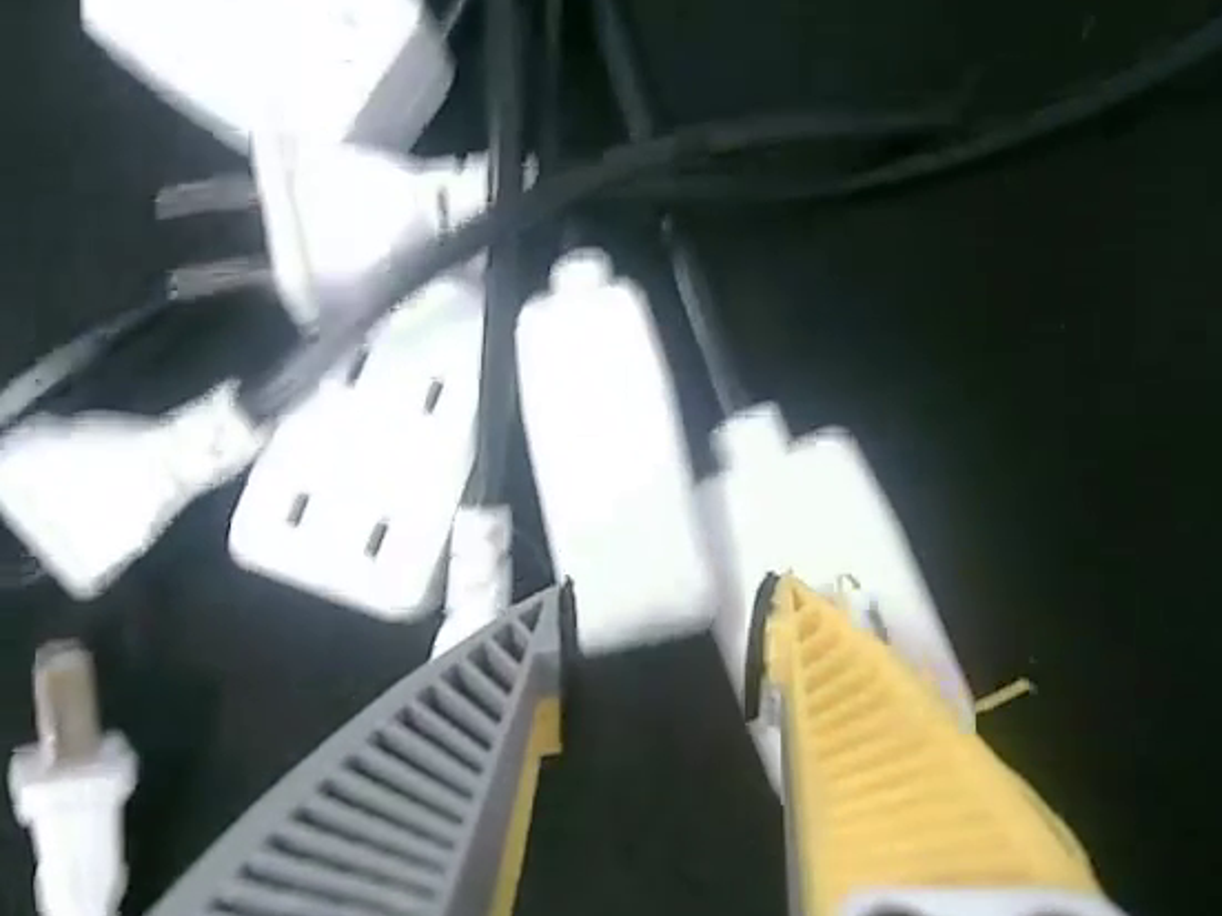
the outlet socket how wide
[centimeters] Number only.

3.0

Find the depth of the two-prong plug. [centimeters] Number only.

15.2

How long is the outlet socket in reality? [centimeters] Number only.

4.7

What's the straight distance from the long white connector at (604, 429) over to the two-prong plug at (344, 200)? [centimeters] Number only.

5.2

